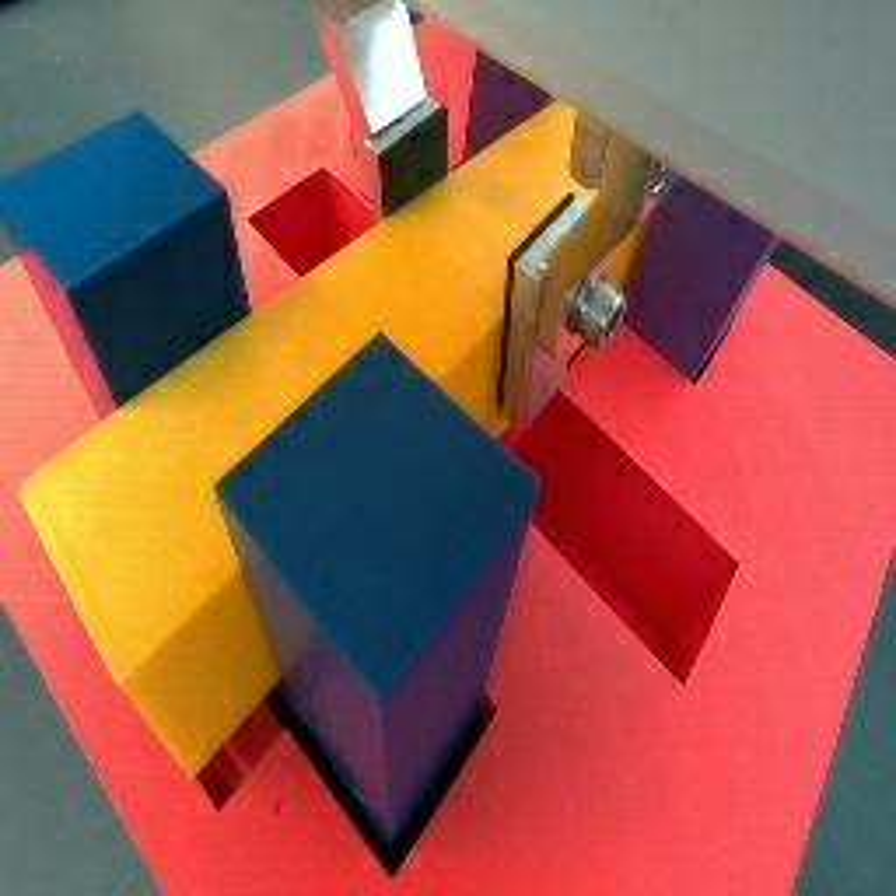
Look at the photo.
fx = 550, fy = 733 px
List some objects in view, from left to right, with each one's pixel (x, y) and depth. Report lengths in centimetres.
blue rectangular block: [131, 239], 9.0 cm
blue rectangular block: [379, 530], 6.5 cm
purple block: [502, 99], 17.6 cm
red board with slots: [596, 768], 11.8 cm
purple block: [687, 285], 15.9 cm

